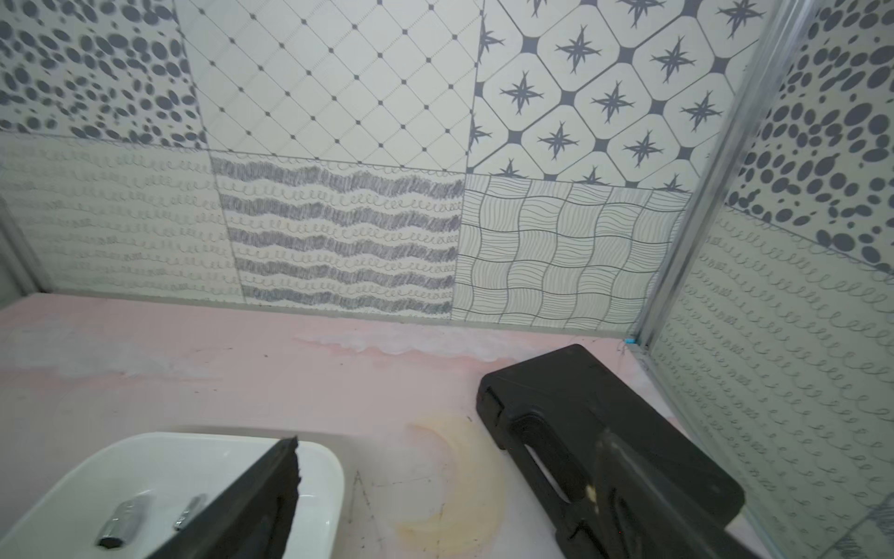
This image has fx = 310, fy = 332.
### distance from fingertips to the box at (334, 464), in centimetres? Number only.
26.6

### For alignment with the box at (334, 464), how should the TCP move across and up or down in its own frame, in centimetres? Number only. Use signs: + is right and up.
(-10.7, -20.4)

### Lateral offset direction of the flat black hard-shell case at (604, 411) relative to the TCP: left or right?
right

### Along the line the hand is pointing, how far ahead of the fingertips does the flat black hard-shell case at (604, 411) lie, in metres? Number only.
0.216

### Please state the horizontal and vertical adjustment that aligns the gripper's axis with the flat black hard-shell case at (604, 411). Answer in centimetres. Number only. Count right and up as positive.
(20.0, -22.6)

